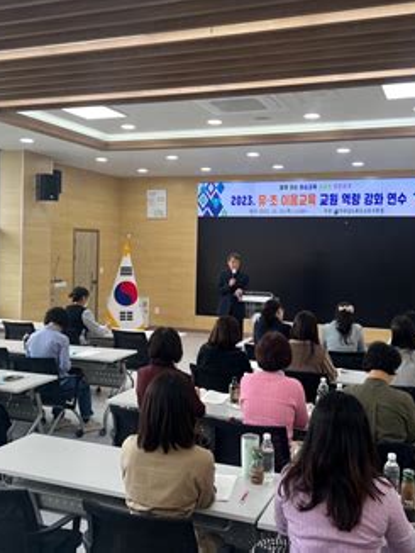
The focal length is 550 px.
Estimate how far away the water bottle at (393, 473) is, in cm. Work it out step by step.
Opposite edges: (393, 452), (393, 486)
Physical size ≈ 13.9 cm
Apparent size = 486 − 452 = 34 px
Depth = focal length × physical size / apparent size = 550 × 13.9 / 34 = 224.9 cm
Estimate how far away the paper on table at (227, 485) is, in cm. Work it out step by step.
Opposite edges: (226, 473), (226, 501)
Physical size ≈ 11.6 cm
Apparent size = 501 − 473 = 28 px
Depth = focal length × physical size / apparent size = 550 × 11.6 / 28 = 227.9 cm
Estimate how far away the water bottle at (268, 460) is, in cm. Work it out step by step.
Opposite edges: (265, 432), (270, 477)
Physical size ≈ 20.3 cm
Apparent size = √((270 − 265)² + (477 − 432)²) = 45 px
Depth = focal length × physical size / apparent size = 550 × 20.3 / 45 = 248.1 cm
